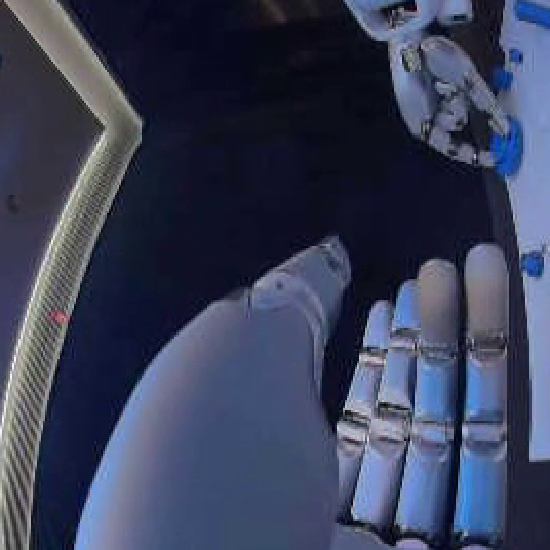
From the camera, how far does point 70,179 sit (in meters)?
1.366

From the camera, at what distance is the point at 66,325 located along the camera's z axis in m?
1.191

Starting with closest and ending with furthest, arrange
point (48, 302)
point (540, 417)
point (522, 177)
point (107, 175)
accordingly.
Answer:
point (540, 417) → point (522, 177) → point (48, 302) → point (107, 175)

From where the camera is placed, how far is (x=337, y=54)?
1.251 meters

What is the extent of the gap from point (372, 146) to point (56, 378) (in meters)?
1.613

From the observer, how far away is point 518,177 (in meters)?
0.263

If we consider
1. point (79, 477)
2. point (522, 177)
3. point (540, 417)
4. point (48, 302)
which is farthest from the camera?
point (48, 302)

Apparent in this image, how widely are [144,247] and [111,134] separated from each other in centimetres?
92.5

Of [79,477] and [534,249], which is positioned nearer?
[534,249]

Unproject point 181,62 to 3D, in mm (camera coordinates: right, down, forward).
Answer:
(-582, -1091, 1572)

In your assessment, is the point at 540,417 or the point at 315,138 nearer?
the point at 540,417

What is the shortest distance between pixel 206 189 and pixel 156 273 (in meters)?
0.339

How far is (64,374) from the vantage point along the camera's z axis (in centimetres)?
108.8

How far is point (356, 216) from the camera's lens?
81.9cm

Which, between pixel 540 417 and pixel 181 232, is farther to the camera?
pixel 181 232

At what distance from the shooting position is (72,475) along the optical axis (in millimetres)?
850

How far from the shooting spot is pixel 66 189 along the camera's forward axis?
133.5 centimetres

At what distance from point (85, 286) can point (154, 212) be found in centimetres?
50.5

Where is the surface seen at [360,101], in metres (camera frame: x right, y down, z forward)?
(0.327, -0.577, 1.046)

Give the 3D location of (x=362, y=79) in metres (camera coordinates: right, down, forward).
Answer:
(0.360, -0.706, 1.109)

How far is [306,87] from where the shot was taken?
1.207 m

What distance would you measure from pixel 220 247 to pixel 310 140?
0.467 m

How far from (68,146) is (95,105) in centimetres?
31.5
